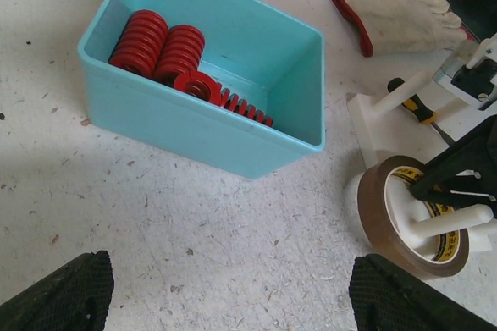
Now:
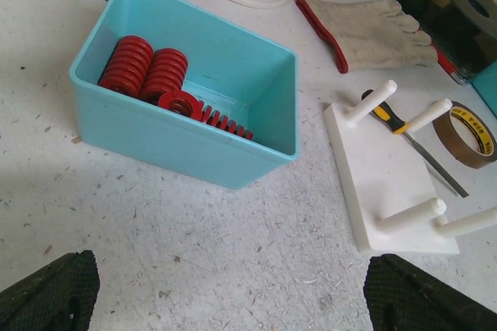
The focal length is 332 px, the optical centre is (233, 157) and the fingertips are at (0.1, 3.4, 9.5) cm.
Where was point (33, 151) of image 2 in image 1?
[39, 134]
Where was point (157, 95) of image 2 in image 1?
[173, 76]
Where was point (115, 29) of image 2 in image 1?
[127, 2]
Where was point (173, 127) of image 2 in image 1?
[189, 111]
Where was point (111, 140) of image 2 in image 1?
[122, 124]
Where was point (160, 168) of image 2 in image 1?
[173, 155]
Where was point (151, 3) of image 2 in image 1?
out of view
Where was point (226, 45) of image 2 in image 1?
[246, 22]
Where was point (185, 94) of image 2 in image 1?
[203, 76]
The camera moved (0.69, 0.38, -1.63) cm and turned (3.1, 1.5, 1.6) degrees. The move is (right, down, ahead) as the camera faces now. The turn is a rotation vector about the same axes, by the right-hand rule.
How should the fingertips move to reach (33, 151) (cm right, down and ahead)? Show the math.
Same point in image 1: (39, 134)
Lens distortion: small
Corrected for the turn = (39, 134) rotated by (-3.1, -1.5, -1.6) degrees = (27, 157)
Shift in x = 27 - 33 = -6 px, too small to triangulate
Estimated depth ≈ 21.4 cm
Right of the camera ≈ -13.1 cm
Down from the camera ≈ -0.3 cm
From the fingertips = (right, down, depth) - fingertips = (-13.1, -0.3, 21.4) - (0.1, 3.4, 9.5) = (-13.2, -3.7, 11.9) cm
Between the fingers? no
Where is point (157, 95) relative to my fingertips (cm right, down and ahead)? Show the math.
Same point in image 1: (173, 76)
Lens distortion: small
Corrected for the turn = (173, 76) rotated by (-3.1, -1.5, -1.6) degrees = (163, 96)
Shift in x = 163 - 157 = 6 px, too small to triangulate
Estimated depth ≈ 24.3 cm
Right of the camera = (x - centre x) · depth / focal length = (157 - 233) · 24.3 / 332 = -5.6 cm
Down from the camera = (y - centre y) · depth / focal length = (95 - 157) · 24.3 / 332 = -4.5 cm
From the fingertips = (right, down, depth) - fingertips = (-5.6, -4.5, 24.3) - (0.1, 3.4, 9.5) = (-5.7, -7.9, 14.8) cm
Between the fingers? no
